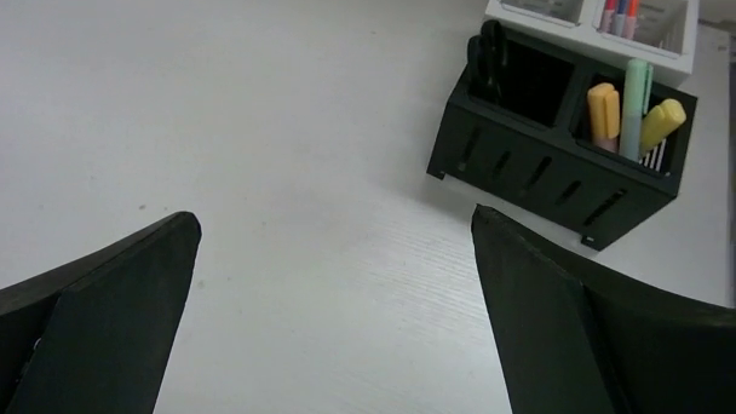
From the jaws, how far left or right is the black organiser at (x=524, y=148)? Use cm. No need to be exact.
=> 15 right
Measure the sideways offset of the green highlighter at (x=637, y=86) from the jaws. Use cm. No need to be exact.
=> 24 right
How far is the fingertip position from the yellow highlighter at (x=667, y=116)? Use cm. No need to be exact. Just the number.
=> 35
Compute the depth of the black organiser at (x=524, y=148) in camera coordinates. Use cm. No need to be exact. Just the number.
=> 40
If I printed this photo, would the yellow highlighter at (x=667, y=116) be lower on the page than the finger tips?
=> no
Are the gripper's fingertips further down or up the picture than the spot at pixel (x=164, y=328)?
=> up
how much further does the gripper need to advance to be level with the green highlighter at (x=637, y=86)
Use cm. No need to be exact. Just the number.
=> 21
